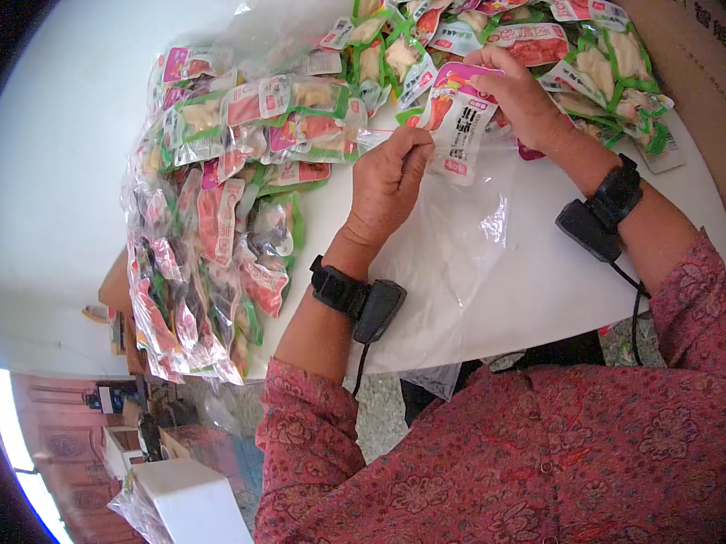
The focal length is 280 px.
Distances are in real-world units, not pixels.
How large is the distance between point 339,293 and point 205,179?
305 millimetres

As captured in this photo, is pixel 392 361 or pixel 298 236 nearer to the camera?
pixel 392 361

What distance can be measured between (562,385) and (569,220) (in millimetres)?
181

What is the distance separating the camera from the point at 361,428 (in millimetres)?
1089

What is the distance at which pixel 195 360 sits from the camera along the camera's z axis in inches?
16.76

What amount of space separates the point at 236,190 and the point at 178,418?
233.3cm

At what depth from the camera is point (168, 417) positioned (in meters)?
1.69

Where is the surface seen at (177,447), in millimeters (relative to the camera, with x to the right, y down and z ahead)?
(-1105, 997, 1095)

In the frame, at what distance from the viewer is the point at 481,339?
0.828ft

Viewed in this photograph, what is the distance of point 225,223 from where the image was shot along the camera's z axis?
0.38 m

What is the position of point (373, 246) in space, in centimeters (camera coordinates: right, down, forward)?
(1.0, -2.4, 27.2)

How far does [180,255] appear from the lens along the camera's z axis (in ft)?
1.27

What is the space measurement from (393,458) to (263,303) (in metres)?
0.28

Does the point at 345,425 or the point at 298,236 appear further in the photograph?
the point at 298,236

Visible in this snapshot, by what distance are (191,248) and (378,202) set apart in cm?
33.4

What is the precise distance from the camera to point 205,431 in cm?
160.8

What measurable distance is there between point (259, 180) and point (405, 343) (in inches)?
12.64

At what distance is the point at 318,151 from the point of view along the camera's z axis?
1.156ft

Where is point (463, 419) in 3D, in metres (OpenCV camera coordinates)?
(0.123, 0.189, 0.301)

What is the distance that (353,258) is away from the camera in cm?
27.2
